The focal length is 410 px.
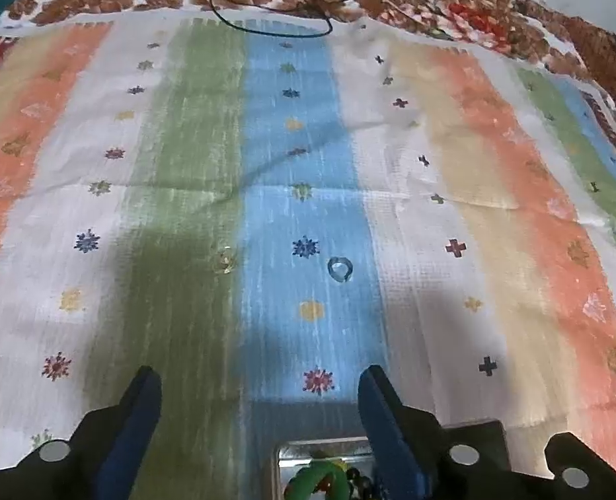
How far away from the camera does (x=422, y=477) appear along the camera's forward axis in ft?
0.23

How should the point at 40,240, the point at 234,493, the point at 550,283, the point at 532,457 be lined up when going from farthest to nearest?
the point at 550,283 > the point at 40,240 > the point at 532,457 > the point at 234,493

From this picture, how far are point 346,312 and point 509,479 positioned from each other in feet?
0.82

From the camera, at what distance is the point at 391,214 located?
0.38m

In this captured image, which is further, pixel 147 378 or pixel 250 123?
pixel 250 123

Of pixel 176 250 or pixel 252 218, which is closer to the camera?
pixel 176 250

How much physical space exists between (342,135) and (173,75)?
0.752 feet

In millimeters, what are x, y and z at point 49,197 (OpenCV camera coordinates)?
(-241, -54, 325)

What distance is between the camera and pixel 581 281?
385 mm

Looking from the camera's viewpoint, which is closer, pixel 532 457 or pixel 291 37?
pixel 532 457

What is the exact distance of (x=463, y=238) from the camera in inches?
14.81

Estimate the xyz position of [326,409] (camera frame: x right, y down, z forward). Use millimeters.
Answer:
(14, 110, 267)

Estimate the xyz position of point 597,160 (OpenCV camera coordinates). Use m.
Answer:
(0.503, -0.159, 0.560)

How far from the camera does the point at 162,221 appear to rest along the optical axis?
0.33 m

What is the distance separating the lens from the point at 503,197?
42.7 centimetres

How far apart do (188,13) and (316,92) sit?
304 millimetres

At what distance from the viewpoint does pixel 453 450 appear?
75mm

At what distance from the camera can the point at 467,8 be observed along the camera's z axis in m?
0.73

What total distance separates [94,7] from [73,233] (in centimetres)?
53.4

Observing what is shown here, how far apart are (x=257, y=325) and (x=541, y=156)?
474 millimetres

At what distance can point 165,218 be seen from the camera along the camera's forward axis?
335 mm

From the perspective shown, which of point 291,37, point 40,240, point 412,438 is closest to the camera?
point 412,438

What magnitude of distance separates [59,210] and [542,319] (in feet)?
1.52
